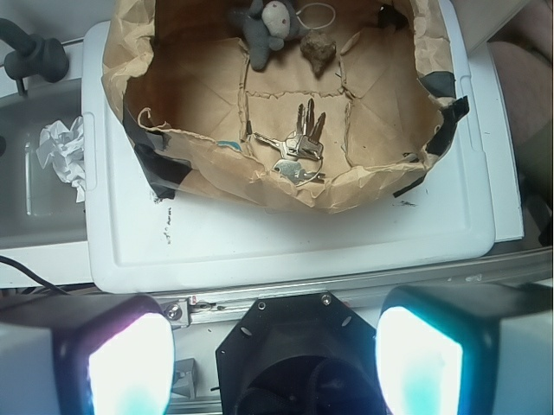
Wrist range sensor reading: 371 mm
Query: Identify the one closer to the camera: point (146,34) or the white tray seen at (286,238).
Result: point (146,34)
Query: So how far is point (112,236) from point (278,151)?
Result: 18.9 cm
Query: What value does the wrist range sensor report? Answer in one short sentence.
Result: The wrist range sensor reports 371 mm.
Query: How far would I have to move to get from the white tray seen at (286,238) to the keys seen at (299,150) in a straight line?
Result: 8.8 cm
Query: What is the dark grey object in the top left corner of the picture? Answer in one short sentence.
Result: It is a faucet.
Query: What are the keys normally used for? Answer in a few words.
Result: Opening and closing locks.
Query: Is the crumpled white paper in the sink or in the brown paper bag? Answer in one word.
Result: Sink
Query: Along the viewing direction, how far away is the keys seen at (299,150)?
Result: 28.3 cm
